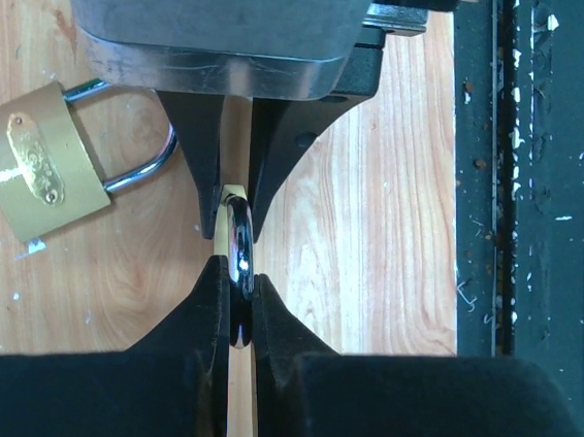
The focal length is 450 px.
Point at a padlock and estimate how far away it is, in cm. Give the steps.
Pixel: (49, 187)
Opposite edges: (49, 85), (103, 207)
Size in pixels = sqrt((103 - 49)**2 + (207 - 85)**2) = 133 px
Physical size ~ 6.5 cm
Depth = focal length * physical size / size in pixels = 450 * 6.5 / 133 = 22.0 cm
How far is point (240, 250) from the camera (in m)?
0.121
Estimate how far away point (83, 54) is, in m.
0.228
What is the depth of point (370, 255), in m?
0.237
